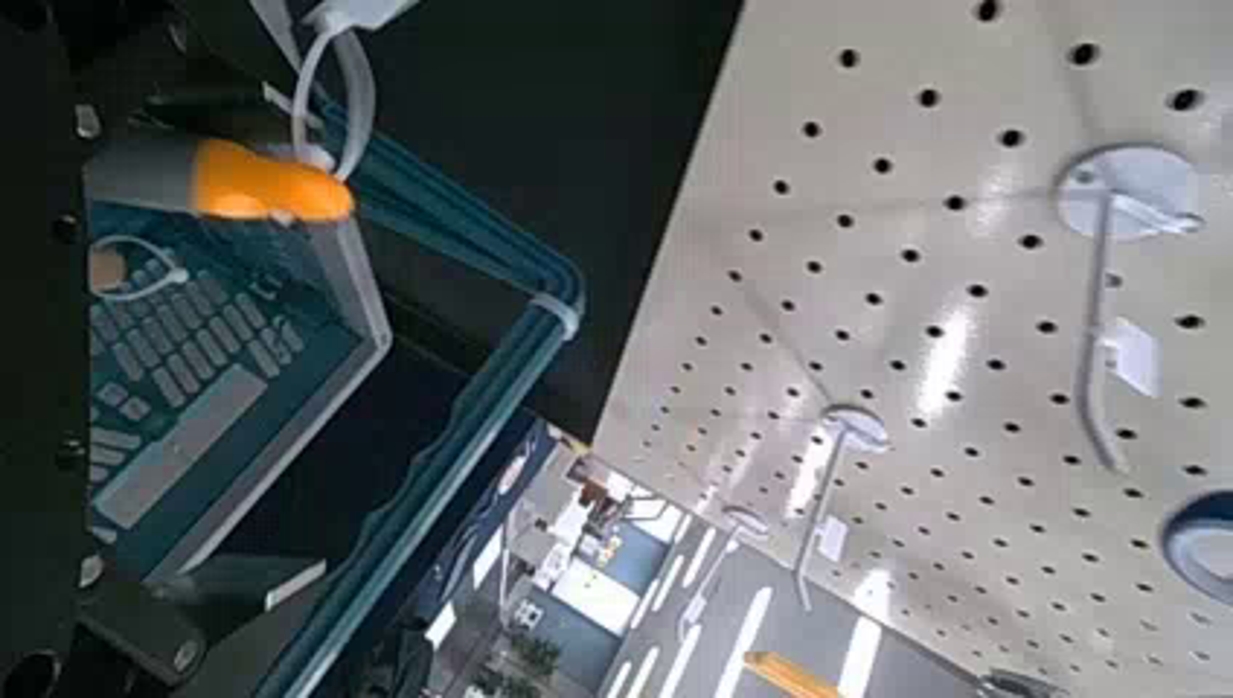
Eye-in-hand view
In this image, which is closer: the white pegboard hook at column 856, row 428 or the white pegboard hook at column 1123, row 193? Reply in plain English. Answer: It looks like the white pegboard hook at column 1123, row 193 is nearer.
